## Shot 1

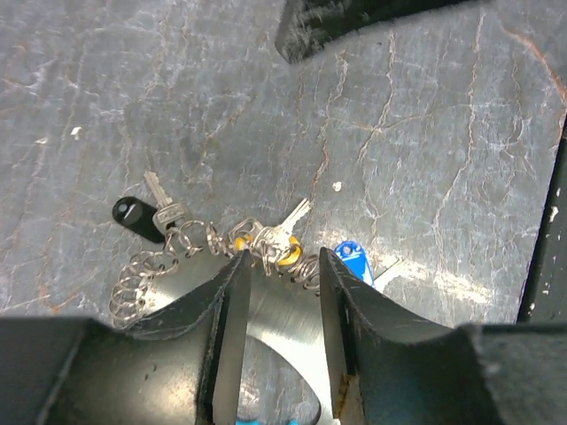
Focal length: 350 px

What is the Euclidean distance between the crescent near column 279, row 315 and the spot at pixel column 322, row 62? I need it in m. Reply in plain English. Best guess: 0.200 metres.
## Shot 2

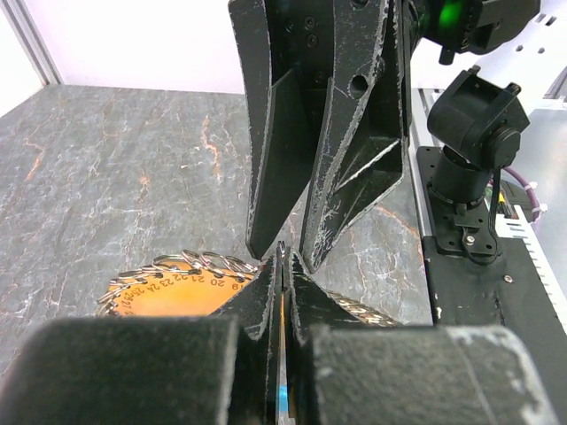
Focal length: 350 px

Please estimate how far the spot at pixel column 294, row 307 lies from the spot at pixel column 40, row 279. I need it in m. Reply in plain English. It's about 0.388 metres.
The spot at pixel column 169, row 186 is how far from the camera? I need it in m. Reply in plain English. 0.470 metres.
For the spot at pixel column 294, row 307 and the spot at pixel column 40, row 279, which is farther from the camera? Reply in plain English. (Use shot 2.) That's the spot at pixel column 40, row 279.
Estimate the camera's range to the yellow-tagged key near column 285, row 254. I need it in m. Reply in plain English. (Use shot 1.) 0.242 metres, roughly.
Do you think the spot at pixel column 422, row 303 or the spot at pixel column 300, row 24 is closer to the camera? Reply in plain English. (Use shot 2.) The nearer one is the spot at pixel column 300, row 24.
